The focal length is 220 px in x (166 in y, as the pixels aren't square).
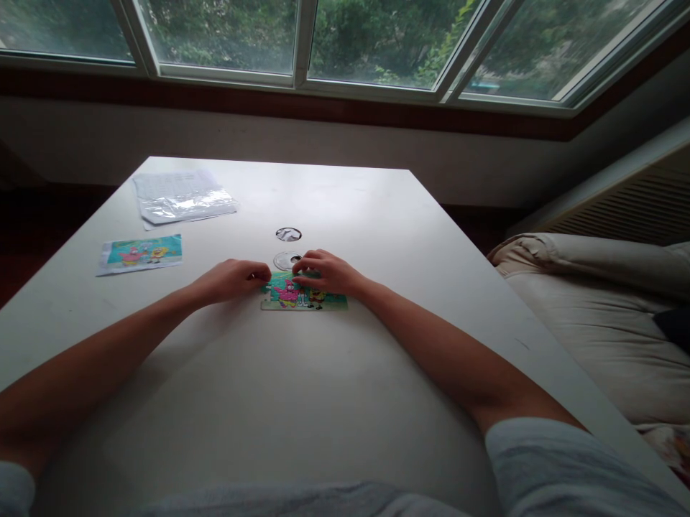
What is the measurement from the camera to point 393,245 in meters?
0.57

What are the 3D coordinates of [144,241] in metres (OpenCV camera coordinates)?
(-0.423, -0.048, 0.394)

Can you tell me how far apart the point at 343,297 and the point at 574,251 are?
4.410 ft

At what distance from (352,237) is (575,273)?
4.348ft

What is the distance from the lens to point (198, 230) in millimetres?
449

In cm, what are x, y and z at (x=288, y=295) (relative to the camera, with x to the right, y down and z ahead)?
(-10.1, 8.9, 39.4)

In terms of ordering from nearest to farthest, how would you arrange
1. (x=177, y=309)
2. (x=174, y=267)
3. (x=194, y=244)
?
(x=177, y=309) → (x=174, y=267) → (x=194, y=244)

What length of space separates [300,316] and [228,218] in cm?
35.9

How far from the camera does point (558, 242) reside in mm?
1280

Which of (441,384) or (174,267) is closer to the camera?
(441,384)

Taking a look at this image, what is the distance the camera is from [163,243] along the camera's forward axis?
0.40m

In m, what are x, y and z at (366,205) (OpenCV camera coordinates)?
(0.057, -0.202, 0.676)

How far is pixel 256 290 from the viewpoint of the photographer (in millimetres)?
373

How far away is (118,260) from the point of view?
35.3cm

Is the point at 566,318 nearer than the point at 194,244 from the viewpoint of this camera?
No

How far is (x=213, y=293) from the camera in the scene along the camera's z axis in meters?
0.28

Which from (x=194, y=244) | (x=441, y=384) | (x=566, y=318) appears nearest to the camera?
(x=441, y=384)

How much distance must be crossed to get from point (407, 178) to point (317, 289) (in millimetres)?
670

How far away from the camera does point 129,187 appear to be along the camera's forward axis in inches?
19.42

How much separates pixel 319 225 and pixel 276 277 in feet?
0.75

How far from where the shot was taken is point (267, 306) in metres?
0.37

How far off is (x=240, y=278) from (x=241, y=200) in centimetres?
36.5

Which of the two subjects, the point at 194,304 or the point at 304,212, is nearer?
the point at 194,304
